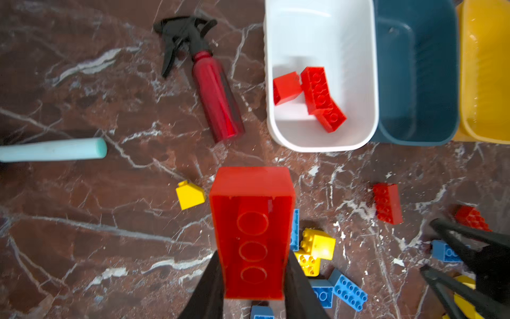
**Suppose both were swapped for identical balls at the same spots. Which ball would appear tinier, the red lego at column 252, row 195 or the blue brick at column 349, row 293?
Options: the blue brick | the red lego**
the blue brick

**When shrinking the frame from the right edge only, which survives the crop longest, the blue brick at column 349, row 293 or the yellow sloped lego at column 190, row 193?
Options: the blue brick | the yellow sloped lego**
the yellow sloped lego

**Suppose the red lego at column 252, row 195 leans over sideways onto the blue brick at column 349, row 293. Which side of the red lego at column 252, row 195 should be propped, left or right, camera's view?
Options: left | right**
right

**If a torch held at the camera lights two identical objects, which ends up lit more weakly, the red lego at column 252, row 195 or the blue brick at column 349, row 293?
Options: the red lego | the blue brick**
the blue brick

